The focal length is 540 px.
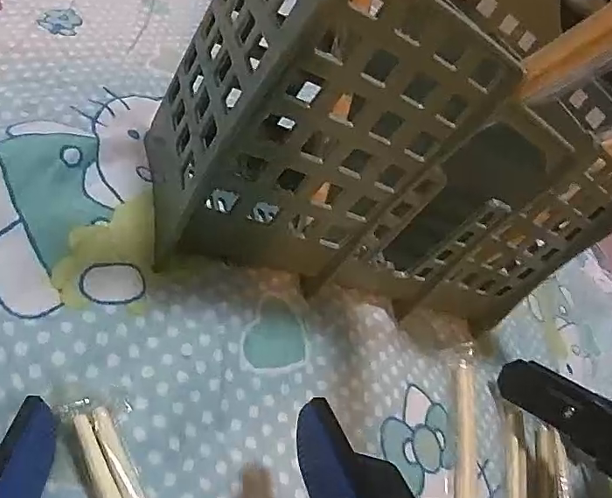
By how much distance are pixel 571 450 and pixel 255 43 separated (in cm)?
24.2

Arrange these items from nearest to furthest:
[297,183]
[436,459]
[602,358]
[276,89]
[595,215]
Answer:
[276,89]
[297,183]
[436,459]
[595,215]
[602,358]

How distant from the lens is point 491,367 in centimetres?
24.3

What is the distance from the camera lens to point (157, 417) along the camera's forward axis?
12.4 centimetres

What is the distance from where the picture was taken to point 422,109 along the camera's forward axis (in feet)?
0.46

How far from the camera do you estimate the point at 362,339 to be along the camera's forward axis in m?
0.19

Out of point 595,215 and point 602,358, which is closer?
point 595,215

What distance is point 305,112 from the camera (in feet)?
0.43

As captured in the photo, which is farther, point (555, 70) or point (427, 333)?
point (427, 333)

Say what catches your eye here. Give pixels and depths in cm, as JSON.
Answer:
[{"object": "grey-green grid utensil holder", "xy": [312, 136], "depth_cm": 14.2}]

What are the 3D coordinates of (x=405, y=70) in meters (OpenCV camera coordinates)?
(0.026, -0.044, 0.129)

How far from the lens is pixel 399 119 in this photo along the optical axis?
0.14 m

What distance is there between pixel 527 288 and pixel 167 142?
0.17m

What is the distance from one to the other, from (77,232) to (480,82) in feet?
0.39

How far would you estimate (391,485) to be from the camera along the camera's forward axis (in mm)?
90

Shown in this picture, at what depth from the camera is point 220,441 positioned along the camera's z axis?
0.13 metres

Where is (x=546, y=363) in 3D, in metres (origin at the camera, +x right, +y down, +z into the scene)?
(0.141, 0.061, 0.283)

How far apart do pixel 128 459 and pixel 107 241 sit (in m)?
0.07
